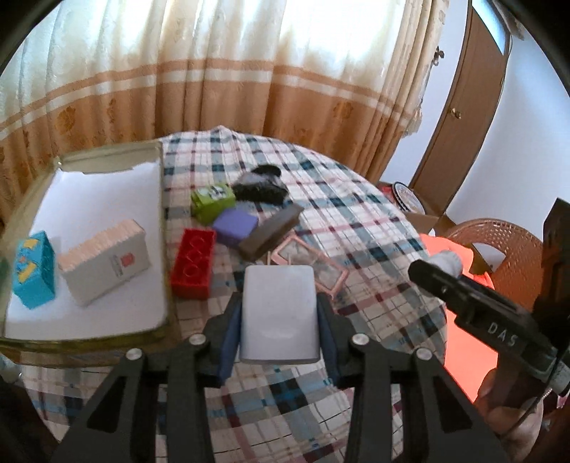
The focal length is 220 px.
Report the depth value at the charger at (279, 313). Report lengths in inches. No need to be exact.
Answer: 4 inches
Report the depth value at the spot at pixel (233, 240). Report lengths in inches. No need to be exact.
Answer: 8 inches
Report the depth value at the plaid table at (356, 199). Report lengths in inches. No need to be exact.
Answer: 13 inches
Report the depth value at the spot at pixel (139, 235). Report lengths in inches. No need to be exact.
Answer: 6 inches
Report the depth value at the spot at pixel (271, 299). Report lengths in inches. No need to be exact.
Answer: 4 inches
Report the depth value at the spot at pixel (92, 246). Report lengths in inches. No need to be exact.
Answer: 5 inches
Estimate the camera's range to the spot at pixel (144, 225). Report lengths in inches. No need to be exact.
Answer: 8 inches
